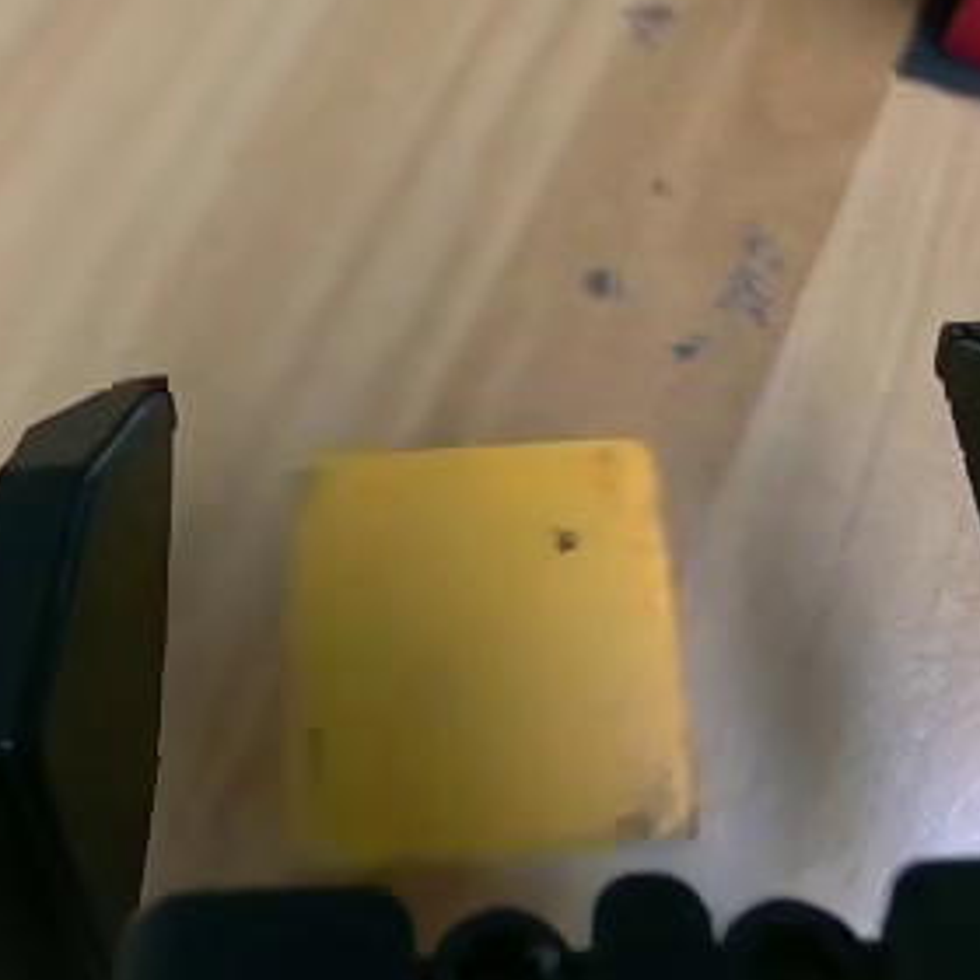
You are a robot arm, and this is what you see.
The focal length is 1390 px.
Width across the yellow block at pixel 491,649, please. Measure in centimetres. 3.8
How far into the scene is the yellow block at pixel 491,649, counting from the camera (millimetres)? 134
